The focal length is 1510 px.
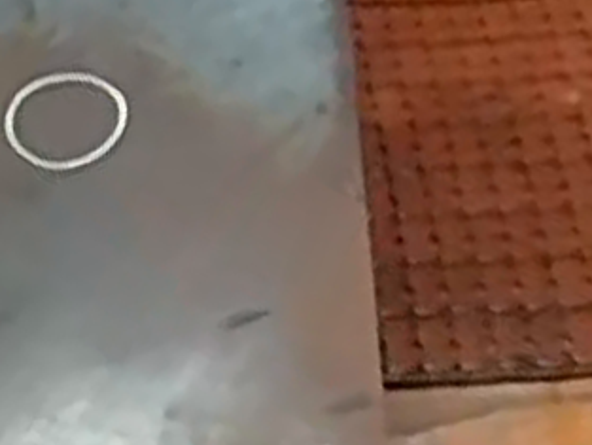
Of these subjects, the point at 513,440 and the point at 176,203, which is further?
the point at 513,440

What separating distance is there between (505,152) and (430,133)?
0.04 meters

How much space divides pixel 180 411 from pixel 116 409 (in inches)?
0.83

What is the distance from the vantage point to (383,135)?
78.8 centimetres

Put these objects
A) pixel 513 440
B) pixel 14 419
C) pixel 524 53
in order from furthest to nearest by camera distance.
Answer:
pixel 524 53 → pixel 513 440 → pixel 14 419

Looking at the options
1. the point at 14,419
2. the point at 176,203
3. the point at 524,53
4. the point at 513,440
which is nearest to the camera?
the point at 14,419

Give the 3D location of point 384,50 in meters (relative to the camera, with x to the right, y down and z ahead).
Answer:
(0.047, -0.092, 0.822)

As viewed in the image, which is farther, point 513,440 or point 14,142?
point 513,440

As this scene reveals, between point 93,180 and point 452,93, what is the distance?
0.31 m

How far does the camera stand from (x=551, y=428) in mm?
704

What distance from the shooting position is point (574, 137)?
79.5cm

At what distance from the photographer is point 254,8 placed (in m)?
0.60

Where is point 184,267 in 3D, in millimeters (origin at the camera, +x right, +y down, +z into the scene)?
(-39, 16, 530)

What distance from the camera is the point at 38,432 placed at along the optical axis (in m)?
0.48

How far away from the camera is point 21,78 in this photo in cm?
56.8

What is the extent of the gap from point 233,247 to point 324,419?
7.6cm

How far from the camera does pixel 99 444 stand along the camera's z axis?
18.95 inches

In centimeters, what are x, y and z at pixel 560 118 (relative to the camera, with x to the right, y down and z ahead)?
(13.7, -5.4, 80.1)

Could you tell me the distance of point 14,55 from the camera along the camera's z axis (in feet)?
1.88

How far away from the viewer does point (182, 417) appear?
0.49 meters

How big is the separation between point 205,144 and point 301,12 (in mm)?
71

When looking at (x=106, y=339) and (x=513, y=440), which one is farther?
(x=513, y=440)

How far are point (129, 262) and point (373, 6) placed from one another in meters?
0.35
